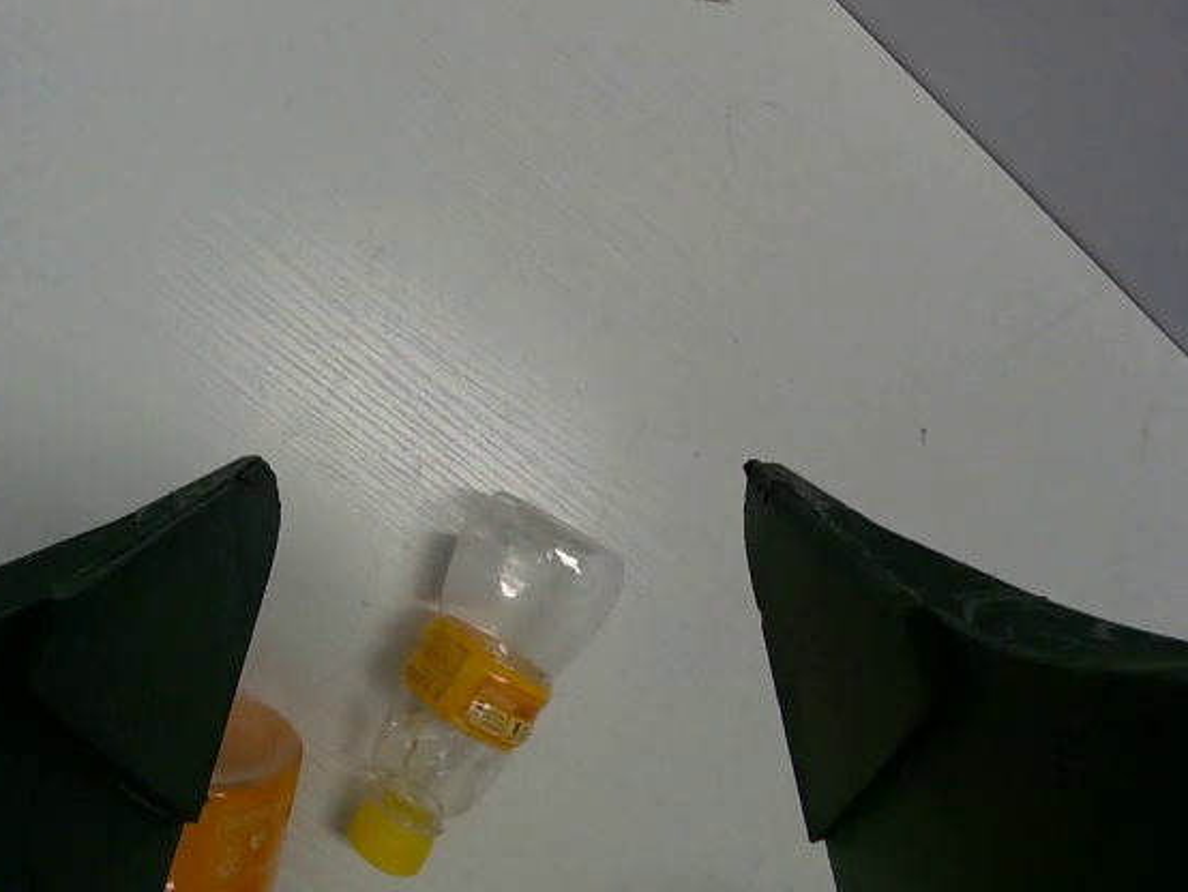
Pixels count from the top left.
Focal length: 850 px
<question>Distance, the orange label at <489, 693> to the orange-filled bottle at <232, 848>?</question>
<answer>Around 3.8in, point to point.</answer>
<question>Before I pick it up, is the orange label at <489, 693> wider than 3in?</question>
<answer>No.</answer>
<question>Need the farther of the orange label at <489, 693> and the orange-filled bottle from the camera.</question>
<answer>I think the orange label.</answer>
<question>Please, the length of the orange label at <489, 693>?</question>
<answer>I'd guess 2.1in.</answer>
